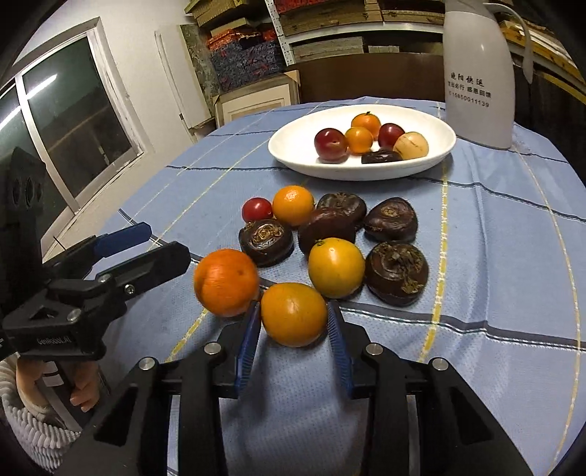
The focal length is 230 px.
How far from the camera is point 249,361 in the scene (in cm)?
8.1

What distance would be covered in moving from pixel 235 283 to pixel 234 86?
1652mm

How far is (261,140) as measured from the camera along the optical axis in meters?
0.419

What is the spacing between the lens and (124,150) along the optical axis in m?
0.996

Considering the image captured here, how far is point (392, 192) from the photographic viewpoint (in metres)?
0.208

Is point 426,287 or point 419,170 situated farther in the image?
point 419,170

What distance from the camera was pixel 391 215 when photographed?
161 mm

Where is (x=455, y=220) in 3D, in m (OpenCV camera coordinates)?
(0.143, -0.026, 0.163)

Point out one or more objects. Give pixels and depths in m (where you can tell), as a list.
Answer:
- white plate [293,154]
- yellow fruit [336,267]: 0.128 m
- red tomato [257,209]: 0.203 m
- white jug [476,73]
- dark chestnut [396,273]: 0.124 m
- table [494,275]

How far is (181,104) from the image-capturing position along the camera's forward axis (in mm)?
1117

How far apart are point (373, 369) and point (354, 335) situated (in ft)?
0.065

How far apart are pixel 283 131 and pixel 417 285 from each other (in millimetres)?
302

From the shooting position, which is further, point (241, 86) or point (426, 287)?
point (241, 86)

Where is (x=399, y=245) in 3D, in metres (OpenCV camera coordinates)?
(0.067, -0.003, 0.135)

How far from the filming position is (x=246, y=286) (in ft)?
0.442

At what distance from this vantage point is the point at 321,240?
140 millimetres

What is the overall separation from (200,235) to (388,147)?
24.1 cm

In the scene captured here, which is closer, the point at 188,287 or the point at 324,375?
the point at 324,375
